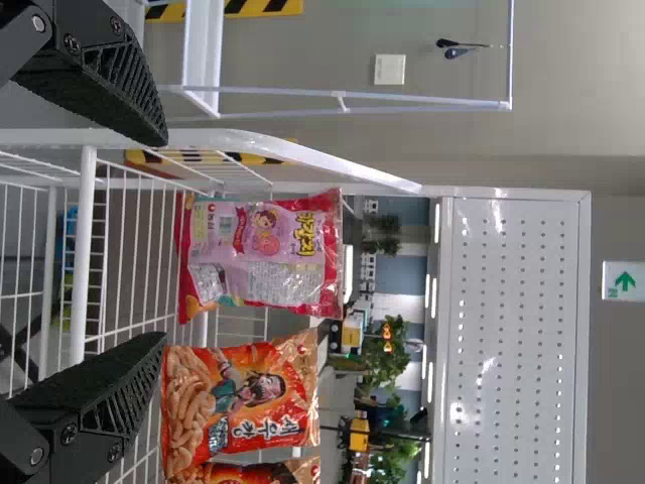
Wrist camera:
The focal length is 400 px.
**Question:** For this image, determine the depth of the point at (508, 161). [centimetres]
**Answer:** Roughly 158.3 centimetres

**Question:** So how far away from us is the point at (300, 403) in this picture in centimetres?
**Answer:** Roughly 54.2 centimetres

**Question:** Let me check the distance from the point at (300, 403) to the point at (187, 444). [centimetres]
**Answer:** Roughly 15.1 centimetres

**Question:** Tell me the distance from the viewpoint to the point at (446, 36). [centimetres]
**Answer:** Roughly 155.6 centimetres

